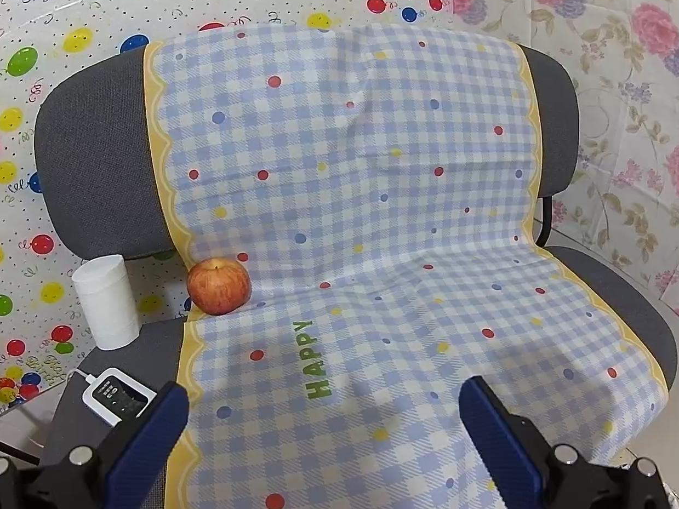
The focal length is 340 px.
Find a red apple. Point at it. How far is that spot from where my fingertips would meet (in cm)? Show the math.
Where the fingertips would meet: pixel (322, 380), depth: about 13.1 cm
Red apple: pixel (218, 287), depth: about 40.1 cm
Forward = object depth - fingertip depth = 40.1 - 13.1 = 27.0 cm
Right of the fingertips: about -12.7 cm
Down from the fingertips: about -4.1 cm
Straight-line distance = sqrt(forward^2 + right^2 + down^2) = sqrt(27.0^2 + (-12.7)^2 + (-4.1)^2) = 30.1 cm
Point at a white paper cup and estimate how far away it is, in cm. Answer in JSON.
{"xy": [106, 302], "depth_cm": 34.7}
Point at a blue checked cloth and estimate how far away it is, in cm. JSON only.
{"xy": [379, 262], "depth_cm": 49.9}
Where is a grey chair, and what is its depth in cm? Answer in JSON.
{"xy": [94, 158], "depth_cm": 32.3}
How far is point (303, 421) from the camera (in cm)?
29.0
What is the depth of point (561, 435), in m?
0.243
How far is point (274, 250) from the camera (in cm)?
44.8
